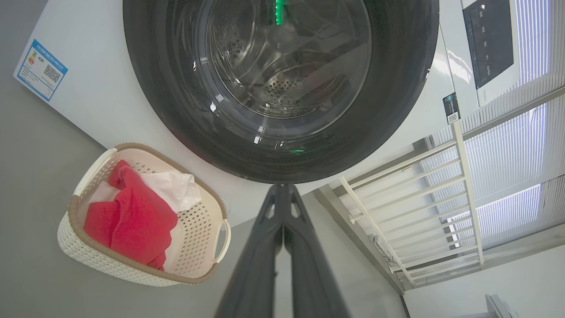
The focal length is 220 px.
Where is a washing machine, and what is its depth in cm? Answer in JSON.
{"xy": [205, 73], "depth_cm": 41.9}
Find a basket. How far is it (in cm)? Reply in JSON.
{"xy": [191, 263], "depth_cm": 53.3}
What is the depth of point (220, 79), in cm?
43.2
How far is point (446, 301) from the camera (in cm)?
212.7
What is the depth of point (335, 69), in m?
0.420
